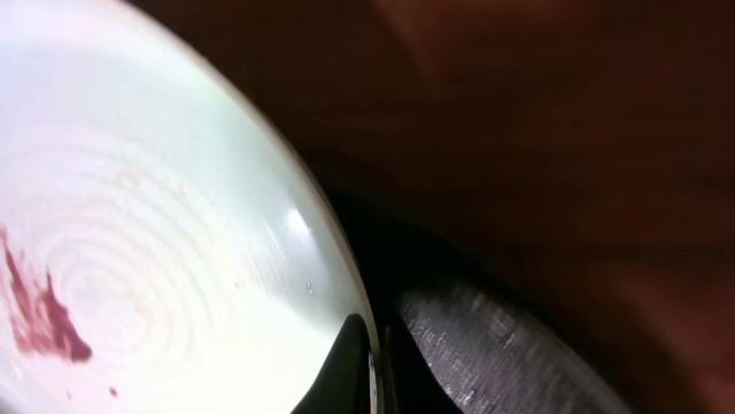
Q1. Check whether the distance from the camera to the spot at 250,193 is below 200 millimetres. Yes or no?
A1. Yes

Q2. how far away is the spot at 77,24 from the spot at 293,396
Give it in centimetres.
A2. 12.0 centimetres

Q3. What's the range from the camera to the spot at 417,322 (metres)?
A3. 0.110 metres

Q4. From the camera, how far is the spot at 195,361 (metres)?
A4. 0.113 metres

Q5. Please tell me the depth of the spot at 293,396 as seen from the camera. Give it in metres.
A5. 0.109 metres

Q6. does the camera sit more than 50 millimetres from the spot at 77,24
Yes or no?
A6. Yes

